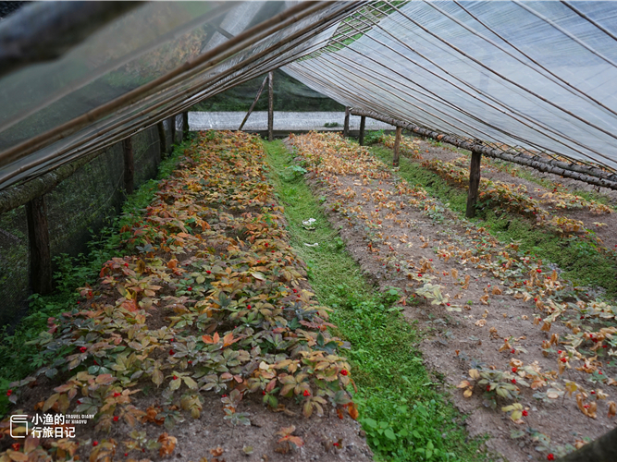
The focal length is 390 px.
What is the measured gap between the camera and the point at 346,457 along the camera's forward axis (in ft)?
7.60

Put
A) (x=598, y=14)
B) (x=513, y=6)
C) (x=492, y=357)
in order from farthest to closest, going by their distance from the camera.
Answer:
(x=492, y=357) > (x=513, y=6) > (x=598, y=14)

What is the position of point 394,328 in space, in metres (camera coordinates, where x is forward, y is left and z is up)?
(3.86, -0.85, -0.96)

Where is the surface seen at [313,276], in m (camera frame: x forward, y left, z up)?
(4.63, -0.06, -0.54)

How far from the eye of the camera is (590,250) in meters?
5.03

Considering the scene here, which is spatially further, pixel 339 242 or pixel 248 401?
pixel 339 242

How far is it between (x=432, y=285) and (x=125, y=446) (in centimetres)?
317

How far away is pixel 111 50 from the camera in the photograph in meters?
1.09

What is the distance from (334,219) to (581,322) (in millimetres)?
3670

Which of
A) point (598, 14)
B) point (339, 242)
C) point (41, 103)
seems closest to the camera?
point (41, 103)

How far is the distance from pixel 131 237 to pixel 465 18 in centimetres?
392

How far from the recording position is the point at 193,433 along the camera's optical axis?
7.62 ft

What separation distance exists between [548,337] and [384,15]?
4085mm

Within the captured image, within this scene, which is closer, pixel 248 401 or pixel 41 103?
pixel 41 103

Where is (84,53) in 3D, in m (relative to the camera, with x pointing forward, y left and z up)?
(1.02, 0.58, 0.46)

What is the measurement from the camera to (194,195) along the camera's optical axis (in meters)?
6.20

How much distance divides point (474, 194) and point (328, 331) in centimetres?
438

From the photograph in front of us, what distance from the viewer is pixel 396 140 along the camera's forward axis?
395 inches

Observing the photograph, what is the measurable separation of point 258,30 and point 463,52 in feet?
10.4

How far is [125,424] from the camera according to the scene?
7.60 feet

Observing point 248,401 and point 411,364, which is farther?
point 411,364

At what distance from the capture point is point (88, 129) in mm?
1901

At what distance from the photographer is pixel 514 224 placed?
6164 mm
